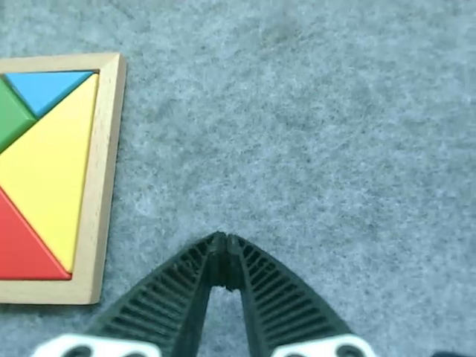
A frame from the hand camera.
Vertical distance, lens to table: 14.6 cm.
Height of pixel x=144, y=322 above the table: 5.8 cm.
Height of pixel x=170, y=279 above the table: 4.5 cm.
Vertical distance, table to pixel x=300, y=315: 5.1 cm.
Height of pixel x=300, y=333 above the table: 5.6 cm.
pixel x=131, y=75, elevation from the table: 0.0 cm.
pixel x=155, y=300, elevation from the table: 5.2 cm.
